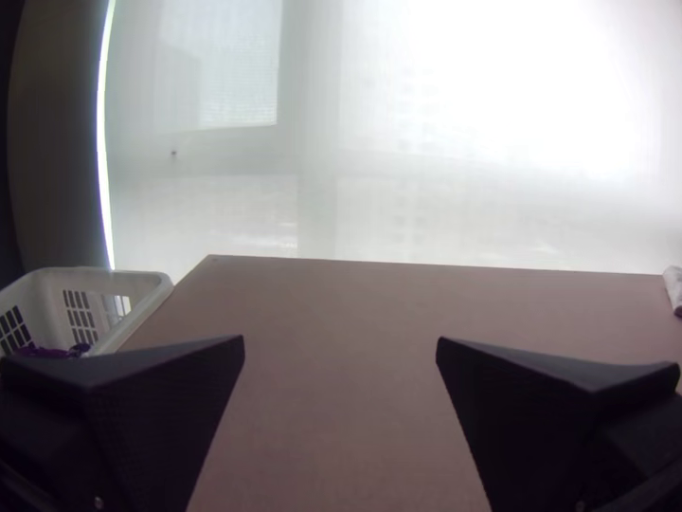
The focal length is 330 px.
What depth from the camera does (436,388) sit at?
25.4cm

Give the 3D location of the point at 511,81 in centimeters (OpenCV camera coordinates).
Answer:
(36.4, -37.6, 56.0)

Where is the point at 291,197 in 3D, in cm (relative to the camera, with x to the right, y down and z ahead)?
(-10.2, -12.0, 66.3)

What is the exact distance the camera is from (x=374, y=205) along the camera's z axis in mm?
665

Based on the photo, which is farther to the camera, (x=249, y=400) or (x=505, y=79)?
(x=505, y=79)

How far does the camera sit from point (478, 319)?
0.363 meters

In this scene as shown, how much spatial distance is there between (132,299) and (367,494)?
464mm

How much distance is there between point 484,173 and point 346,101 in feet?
1.058

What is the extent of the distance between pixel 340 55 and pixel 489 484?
2.224 ft

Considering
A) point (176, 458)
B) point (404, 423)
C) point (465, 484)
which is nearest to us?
point (176, 458)

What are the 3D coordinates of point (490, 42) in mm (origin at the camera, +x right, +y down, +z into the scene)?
(317, -456, 533)

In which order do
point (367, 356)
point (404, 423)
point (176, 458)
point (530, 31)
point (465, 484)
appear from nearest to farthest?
point (176, 458), point (465, 484), point (404, 423), point (367, 356), point (530, 31)

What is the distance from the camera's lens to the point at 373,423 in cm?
21.8

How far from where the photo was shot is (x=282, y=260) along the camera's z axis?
50.9 centimetres

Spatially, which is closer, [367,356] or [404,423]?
[404,423]

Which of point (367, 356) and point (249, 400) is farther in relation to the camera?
point (367, 356)

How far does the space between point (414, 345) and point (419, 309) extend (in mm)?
77

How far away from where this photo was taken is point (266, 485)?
0.162 metres

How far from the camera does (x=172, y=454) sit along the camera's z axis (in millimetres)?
59

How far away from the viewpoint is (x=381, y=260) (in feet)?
2.308

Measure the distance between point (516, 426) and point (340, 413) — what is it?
0.188 metres

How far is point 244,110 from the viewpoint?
60.4 cm

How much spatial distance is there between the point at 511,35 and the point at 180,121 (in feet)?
2.461
